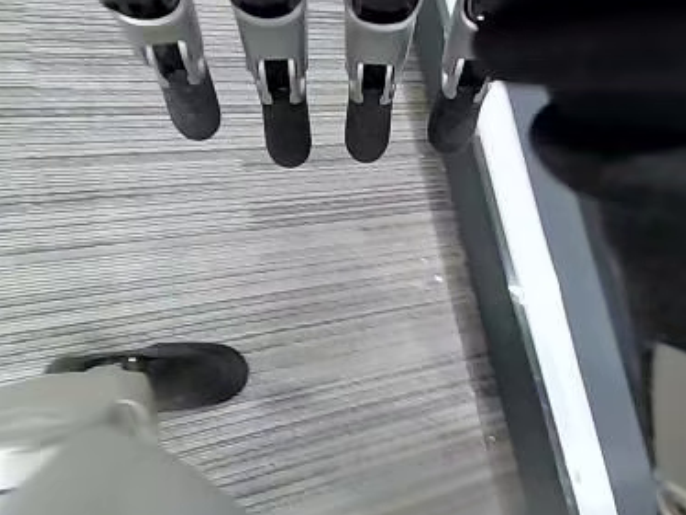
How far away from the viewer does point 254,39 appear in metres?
0.143

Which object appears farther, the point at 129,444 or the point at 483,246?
the point at 483,246

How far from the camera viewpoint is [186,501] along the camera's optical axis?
0.166 meters

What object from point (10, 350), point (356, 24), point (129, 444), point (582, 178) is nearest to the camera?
point (582, 178)

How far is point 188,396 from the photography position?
1.770 ft

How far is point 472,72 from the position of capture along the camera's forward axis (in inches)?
6.05

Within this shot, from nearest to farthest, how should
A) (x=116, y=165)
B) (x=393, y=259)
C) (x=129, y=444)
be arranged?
(x=129, y=444) → (x=116, y=165) → (x=393, y=259)

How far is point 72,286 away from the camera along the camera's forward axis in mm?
537

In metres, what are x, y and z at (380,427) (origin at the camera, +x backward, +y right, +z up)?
(-0.608, 0.040, -0.182)

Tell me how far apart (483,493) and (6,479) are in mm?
525

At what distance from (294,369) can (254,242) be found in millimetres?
138

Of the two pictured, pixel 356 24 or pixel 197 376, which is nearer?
pixel 356 24

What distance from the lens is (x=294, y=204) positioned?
624 mm

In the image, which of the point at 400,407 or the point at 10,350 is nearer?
the point at 10,350

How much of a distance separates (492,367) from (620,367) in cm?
14.1

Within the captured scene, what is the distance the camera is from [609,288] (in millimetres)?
570

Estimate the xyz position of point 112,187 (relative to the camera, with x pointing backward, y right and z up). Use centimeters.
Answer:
(-56.7, -22.5, 6.8)

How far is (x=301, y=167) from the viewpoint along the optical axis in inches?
25.00

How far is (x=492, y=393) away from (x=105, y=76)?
541mm

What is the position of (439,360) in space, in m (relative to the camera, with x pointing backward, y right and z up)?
(-0.647, 0.109, -0.117)

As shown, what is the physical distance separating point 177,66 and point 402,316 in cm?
52.1

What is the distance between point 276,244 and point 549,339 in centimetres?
28.9

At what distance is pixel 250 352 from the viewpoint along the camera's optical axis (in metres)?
0.578
